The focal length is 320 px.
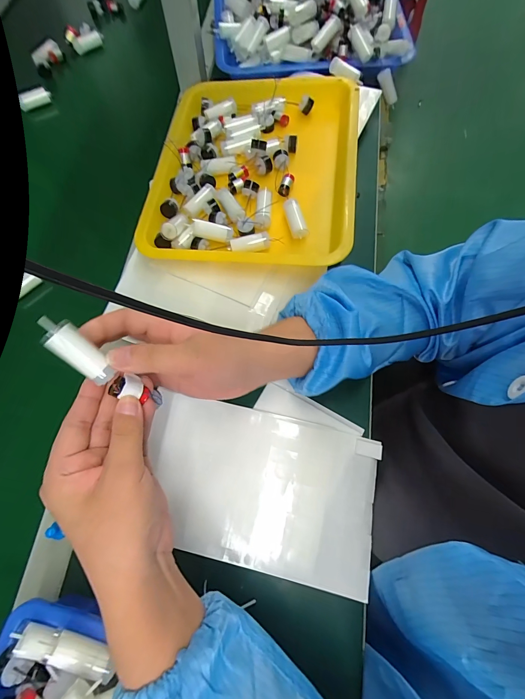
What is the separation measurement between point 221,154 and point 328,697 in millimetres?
620

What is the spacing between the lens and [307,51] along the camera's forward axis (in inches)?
20.36

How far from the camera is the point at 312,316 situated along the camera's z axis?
31.1 centimetres

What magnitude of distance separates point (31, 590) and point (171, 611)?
0.214 metres

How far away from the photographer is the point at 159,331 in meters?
0.276

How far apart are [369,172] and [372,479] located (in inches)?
22.06

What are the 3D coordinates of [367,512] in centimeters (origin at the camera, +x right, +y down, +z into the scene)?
(10.9, 17.0, 33.5)

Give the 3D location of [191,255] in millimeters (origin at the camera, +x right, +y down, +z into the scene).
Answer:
(-83, -110, 377)

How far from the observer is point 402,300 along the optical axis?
326mm

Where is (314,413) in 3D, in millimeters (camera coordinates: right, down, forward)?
(59, 74, 366)

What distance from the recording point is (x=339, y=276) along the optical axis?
0.336 m

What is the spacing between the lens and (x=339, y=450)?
35.2cm

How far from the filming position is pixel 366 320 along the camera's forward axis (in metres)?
0.317

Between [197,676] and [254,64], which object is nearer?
[197,676]

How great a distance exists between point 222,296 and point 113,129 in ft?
2.860

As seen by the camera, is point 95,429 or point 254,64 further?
point 254,64

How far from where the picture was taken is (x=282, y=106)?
0.477 m

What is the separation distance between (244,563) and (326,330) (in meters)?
0.241

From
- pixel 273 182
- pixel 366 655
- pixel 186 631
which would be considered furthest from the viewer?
pixel 273 182

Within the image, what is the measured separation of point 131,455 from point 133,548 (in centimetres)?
5.8

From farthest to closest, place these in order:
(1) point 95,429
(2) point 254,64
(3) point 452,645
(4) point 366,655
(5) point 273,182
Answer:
(2) point 254,64, (5) point 273,182, (4) point 366,655, (1) point 95,429, (3) point 452,645

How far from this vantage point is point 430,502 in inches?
10.46

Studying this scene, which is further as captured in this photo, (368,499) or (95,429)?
(368,499)
